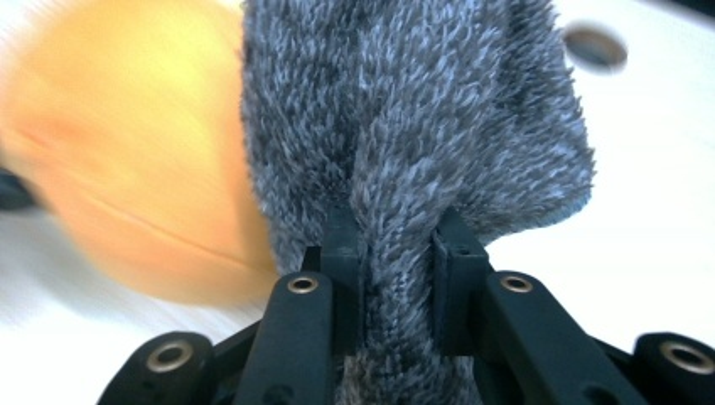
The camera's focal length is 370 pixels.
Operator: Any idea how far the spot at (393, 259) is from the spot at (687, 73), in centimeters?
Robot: 32.8 cm
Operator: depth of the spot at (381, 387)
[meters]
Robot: 0.080 m
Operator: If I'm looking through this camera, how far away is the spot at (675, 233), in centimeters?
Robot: 21.5 cm
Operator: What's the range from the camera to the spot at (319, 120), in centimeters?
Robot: 8.8 cm
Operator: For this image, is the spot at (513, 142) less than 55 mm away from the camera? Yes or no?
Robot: no
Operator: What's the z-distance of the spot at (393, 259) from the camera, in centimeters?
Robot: 8.0 cm
